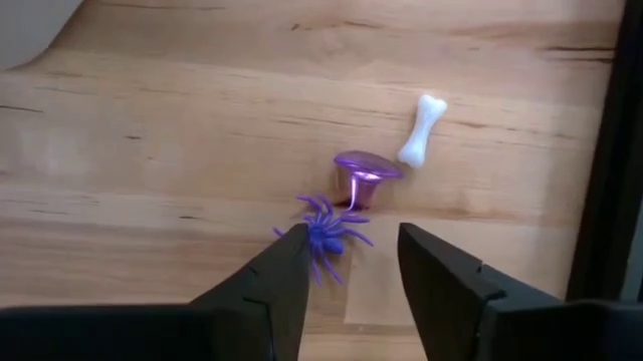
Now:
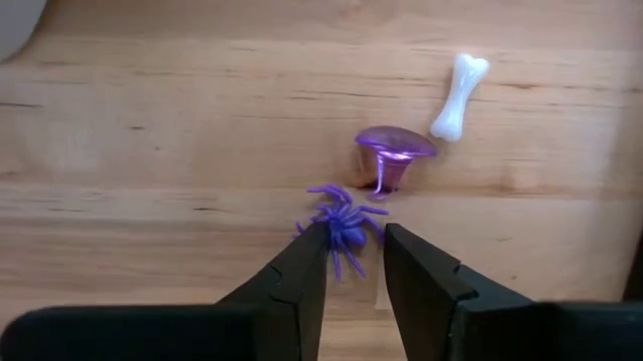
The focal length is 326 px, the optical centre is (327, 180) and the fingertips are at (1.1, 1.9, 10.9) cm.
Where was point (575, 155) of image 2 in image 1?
[518, 186]
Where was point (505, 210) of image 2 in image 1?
[462, 230]
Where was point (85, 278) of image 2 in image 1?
[60, 282]
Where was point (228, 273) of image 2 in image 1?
[206, 282]
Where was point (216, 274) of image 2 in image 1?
[194, 283]
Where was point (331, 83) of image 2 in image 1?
[315, 111]
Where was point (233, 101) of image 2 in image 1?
[227, 120]
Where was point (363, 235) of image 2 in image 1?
[342, 245]
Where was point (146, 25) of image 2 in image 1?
[154, 49]
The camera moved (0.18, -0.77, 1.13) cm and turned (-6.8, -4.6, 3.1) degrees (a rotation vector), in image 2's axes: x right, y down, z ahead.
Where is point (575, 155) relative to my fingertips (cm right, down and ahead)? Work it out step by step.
Same point in image 1: (518, 186)
Lens distortion: small
Without the rotation = (518, 186) rotated by (6.8, 4.6, -3.1) degrees = (555, 135)
Disparity in x = 555 - 575 = -20 px
Pixels from centre = 555 - 327 = 228 px
Depth = (focal length · move right - pixels from centre · move ahead) / disparity = (326 · 0.18 - 228 · 1.13) / (-20) = (58.68 - 257.64) / (-20) = -198.96 / (-20) = 9.9 cm
Right of the camera = (x - centre x) · depth / focal length = (575 - 327) · 9.9 / 326 = 7.5 cm
Down from the camera = (y - centre y) · depth / focal length = (155 - 180) · 9.9 / 326 = -0.8 cm
From the fingertips = (right, down, depth) - fingertips = (7.5, -0.8, 9.9) - (1.1, 1.9, 10.9) = (6.4, -2.7, -1.0) cm
Would the fingertips close on that exact spot? no
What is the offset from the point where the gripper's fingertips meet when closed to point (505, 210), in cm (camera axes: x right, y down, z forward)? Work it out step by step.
Same point in image 1: (462, 230)
Lens distortion: small
Without the rotation = (462, 230) rotated by (6.8, 4.6, -3.1) degrees = (494, 184)
Disparity in y = 184 - 210 = -26 px
Pixels from centre = 184 - 180 = 4 px
Depth = (focal length · move down - pixels from centre · move ahead) / disparity = (326 · (-0.77) - 4 · 1.13) / (-26) = (-251.02 - 4.52) / (-26) = -255.54 / (-26) = 9.8 cm
Right of the camera = (x - centre x) · depth / focal length = (505 - 327) · 9.8 / 326 = 5.4 cm
Down from the camera = (y - centre y) · depth / focal length = (210 - 180) · 9.8 / 326 = 0.9 cm
From the fingertips = (right, down, depth) - fingertips = (5.4, 0.9, 9.8) - (1.1, 1.9, 10.9) = (4.3, -1.0, -1.1) cm
Would the fingertips close on that exact spot? maybe
